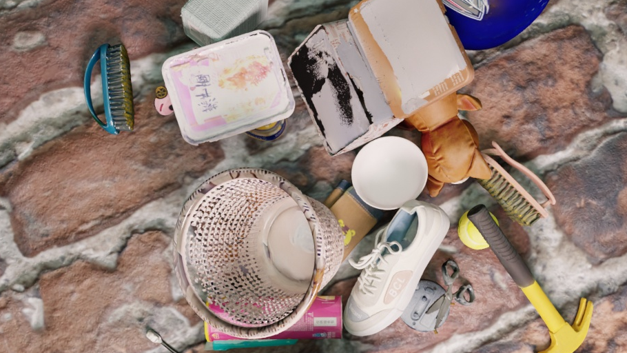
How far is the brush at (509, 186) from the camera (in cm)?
101.8
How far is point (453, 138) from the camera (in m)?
0.928
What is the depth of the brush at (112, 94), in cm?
99.7
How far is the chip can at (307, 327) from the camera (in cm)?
99.2
